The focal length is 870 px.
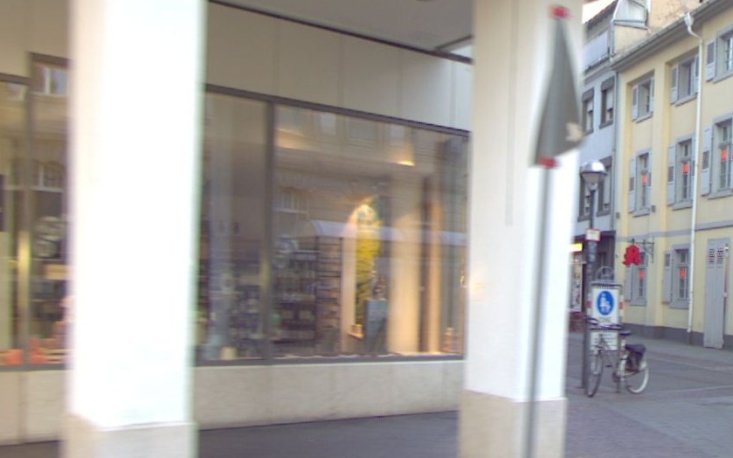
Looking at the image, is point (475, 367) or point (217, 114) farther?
point (217, 114)

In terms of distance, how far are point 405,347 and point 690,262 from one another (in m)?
18.5

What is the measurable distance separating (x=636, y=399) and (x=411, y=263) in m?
3.78

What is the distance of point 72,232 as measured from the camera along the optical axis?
15863mm

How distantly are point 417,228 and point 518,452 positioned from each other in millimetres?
5613

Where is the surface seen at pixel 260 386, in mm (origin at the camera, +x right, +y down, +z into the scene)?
(-1074, 1588, 9304)

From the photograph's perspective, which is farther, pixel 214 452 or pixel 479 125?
pixel 214 452

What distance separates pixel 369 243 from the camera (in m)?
16.6

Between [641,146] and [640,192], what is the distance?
1.65 meters

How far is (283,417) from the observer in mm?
9368

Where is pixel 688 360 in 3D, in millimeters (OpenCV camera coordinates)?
(7496, 2909, 19277)

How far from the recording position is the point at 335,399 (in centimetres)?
970

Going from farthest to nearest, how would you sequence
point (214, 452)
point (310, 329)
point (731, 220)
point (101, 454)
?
point (731, 220)
point (310, 329)
point (214, 452)
point (101, 454)

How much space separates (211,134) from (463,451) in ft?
15.0

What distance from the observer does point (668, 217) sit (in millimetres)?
29149

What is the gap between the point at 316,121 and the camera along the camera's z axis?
34.6 ft

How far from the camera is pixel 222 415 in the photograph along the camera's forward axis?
909 centimetres

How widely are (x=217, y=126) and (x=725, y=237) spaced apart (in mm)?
18798

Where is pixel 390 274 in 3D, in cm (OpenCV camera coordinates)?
(33, 58, 1191)

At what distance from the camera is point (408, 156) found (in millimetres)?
11098

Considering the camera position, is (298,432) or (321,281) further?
(321,281)

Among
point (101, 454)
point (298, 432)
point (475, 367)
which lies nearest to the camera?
point (101, 454)

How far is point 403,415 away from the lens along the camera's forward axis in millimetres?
9838
